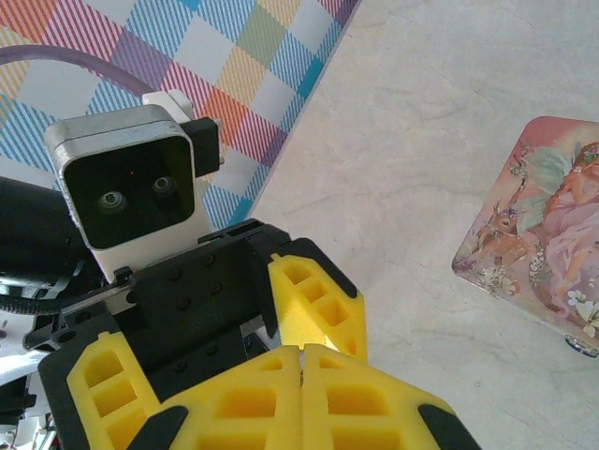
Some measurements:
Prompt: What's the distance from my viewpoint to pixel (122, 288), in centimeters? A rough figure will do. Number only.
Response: 16

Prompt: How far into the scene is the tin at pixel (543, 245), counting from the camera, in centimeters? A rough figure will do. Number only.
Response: 33

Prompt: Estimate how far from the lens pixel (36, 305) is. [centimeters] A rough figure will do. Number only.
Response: 22

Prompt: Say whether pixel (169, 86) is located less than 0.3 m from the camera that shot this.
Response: no

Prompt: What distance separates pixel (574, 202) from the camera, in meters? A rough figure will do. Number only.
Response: 0.32

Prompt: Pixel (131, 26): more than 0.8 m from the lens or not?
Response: no

